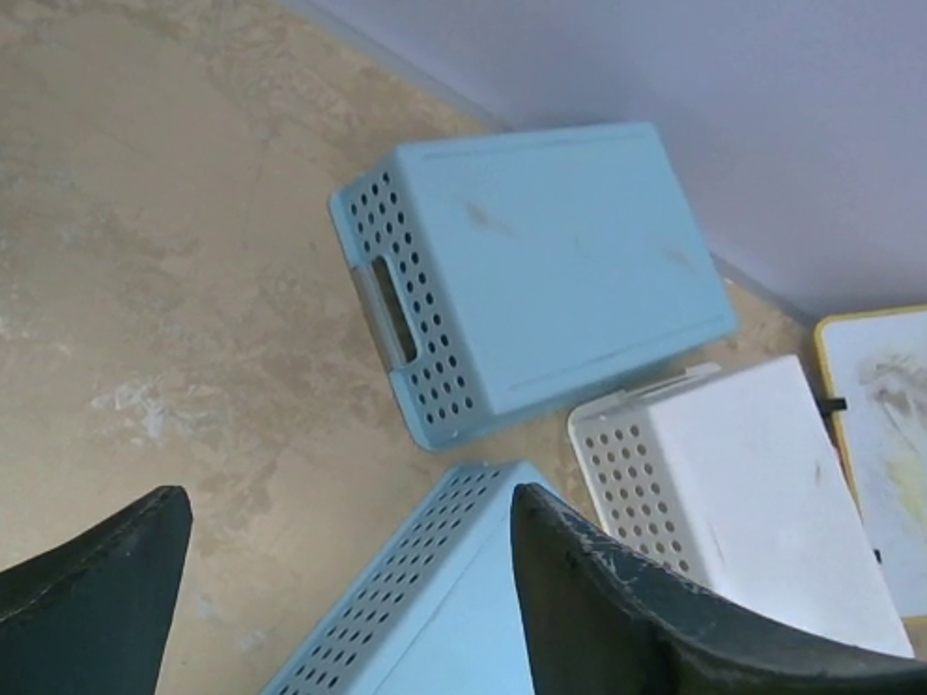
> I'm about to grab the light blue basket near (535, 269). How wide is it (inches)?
7.7
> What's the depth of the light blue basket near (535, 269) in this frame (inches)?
19.8
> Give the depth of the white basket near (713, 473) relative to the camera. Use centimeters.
53.2
